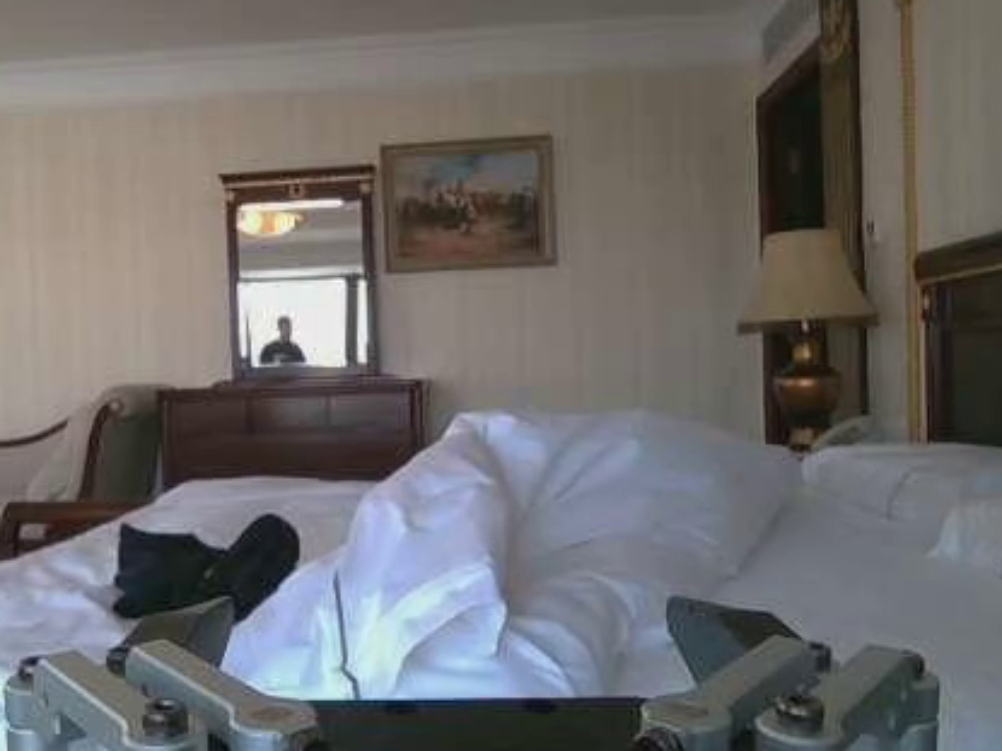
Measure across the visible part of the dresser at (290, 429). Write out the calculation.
Actual size ≈ 113.4 cm
Opposite edges: (163, 434), (424, 425)
Size in the image = √((424 - 163)² + (434 - 425)²) = 261 px
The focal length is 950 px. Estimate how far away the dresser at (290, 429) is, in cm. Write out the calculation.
Distance from the camera = focal length · actual size / size in the image = 950 · 113.4 / 261 = 412.8 cm
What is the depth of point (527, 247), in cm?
444.4
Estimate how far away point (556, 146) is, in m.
4.425
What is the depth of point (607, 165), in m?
4.407
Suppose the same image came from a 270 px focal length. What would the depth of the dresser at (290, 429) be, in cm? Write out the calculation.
Distance from the camera = focal length · actual size / size in the image = 270 · 113.4 / 261 = 117.3 cm
